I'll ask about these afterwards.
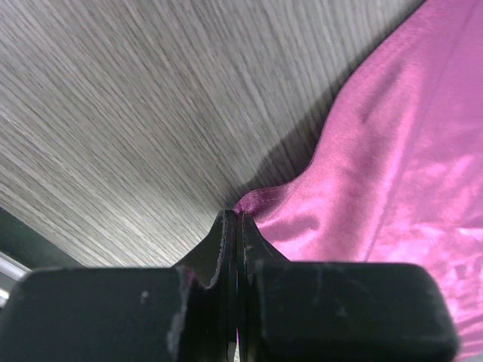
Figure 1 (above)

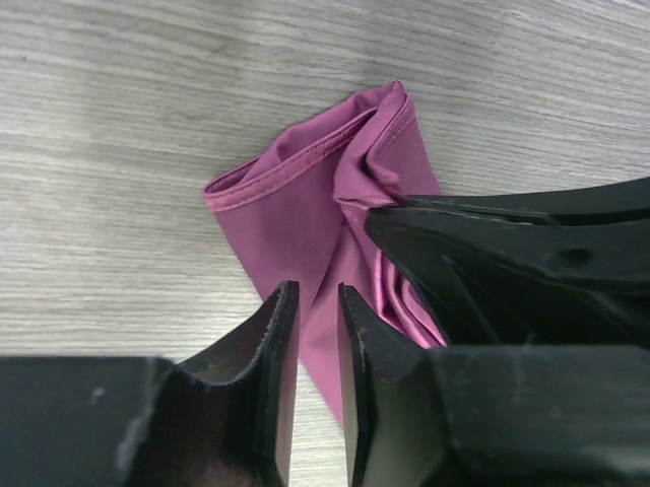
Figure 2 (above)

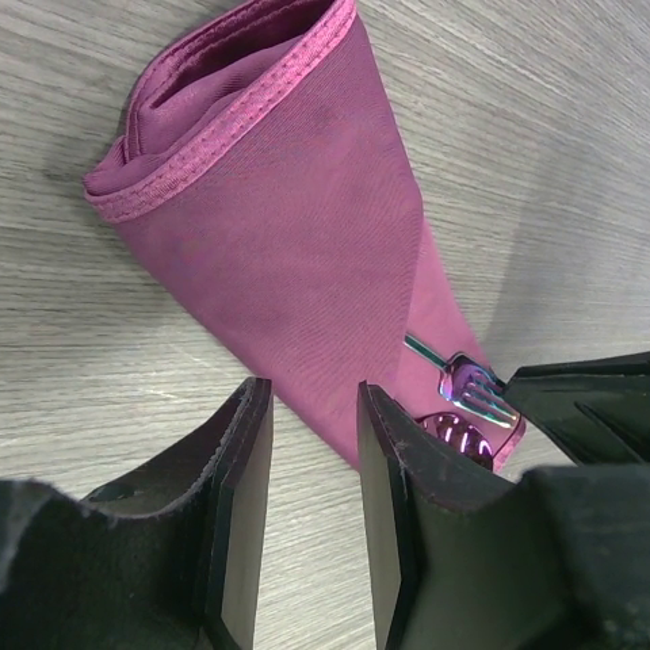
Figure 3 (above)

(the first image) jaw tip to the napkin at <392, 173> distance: 8.7 cm
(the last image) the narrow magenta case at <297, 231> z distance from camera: 16.2 cm
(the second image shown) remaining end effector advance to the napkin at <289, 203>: 3.4 cm
